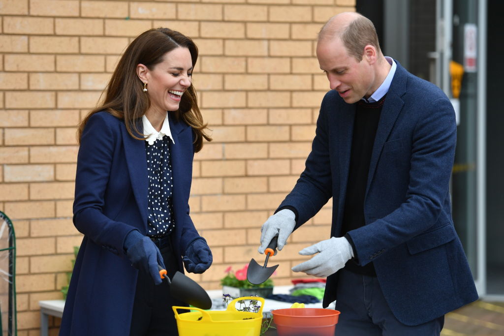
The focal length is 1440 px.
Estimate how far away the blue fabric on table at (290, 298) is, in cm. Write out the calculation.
Edges: (267, 297), (319, 300)
Physical span ≈ 28.8 cm
Apparent span = √((319 − 267)² + (300 − 297)²) = 52 px
Depth = focal length × physical span ÷ apparent span = 1440 × 28.8 ÷ 52 = 797.5 cm
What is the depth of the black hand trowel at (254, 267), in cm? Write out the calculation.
Edges: (277, 236), (250, 283)
Physical span ≈ 17.1 cm
Apparent span = √((277 − 250)² + (283 − 236)²) = 54 px
Depth = focal length × physical span ÷ apparent span = 1440 × 17.1 ÷ 54 = 456.0 cm
